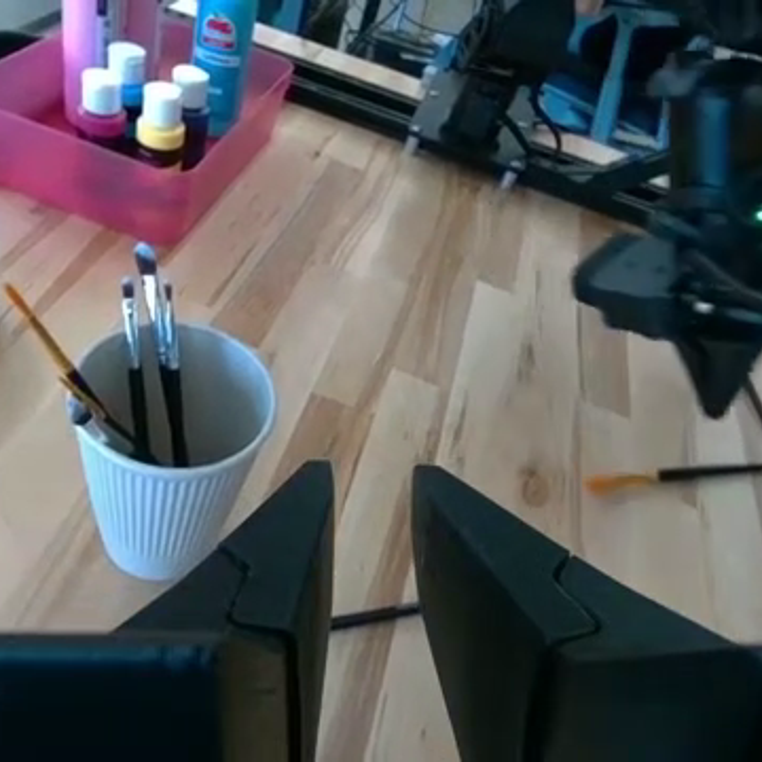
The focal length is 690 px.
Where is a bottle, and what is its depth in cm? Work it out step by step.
Position in the image: (214, 43)
Opposite edges: (194, 62), (246, 70)
Size in the image = √((246 - 194)² + (70 - 62)²) = 53 px
Real size ≈ 4.5 cm
Distance from the camera = focal length × real size / size in the image = 690 × 4.5 / 53 = 58.6 cm
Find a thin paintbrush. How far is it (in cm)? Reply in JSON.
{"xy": [610, 483], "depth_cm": 44.5}
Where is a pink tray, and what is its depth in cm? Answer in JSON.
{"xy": [149, 202], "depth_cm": 48.9}
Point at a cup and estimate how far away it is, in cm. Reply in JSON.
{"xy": [159, 504], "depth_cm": 26.9}
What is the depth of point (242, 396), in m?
0.30
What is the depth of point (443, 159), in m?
0.72
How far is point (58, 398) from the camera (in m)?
0.40
